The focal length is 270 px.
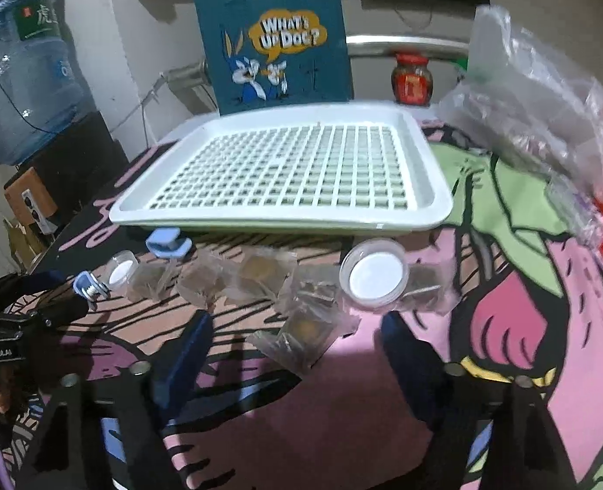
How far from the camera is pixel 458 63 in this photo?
0.338 m

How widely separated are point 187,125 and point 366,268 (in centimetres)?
55.9

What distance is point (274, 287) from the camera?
6.32 inches

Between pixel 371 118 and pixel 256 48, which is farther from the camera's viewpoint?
pixel 256 48

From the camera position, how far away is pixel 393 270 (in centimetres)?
15.1

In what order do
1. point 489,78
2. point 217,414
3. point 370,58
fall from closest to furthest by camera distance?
1. point 217,414
2. point 489,78
3. point 370,58

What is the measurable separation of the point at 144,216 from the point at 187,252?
0.171ft

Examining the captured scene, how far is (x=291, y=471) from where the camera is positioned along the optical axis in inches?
3.73

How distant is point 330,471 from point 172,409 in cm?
8.3

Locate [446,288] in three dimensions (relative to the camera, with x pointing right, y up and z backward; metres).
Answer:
(0.087, -0.026, -0.142)

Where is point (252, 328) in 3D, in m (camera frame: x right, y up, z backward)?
(-0.030, -0.052, -0.159)

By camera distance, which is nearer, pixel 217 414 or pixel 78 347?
pixel 217 414

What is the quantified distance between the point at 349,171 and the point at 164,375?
233 millimetres

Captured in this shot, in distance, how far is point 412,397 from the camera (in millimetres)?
73

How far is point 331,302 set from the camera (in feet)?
0.479

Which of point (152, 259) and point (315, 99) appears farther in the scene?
point (315, 99)

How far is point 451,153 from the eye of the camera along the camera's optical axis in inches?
10.94

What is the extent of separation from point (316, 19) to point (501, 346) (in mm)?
495

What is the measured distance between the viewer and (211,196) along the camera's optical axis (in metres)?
0.254

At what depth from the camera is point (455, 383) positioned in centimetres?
6.2

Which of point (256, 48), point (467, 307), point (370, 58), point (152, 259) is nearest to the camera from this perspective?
point (467, 307)

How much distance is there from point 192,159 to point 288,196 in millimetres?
189

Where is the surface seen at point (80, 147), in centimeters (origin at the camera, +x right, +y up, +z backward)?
(-45.4, 20.1, -38.2)
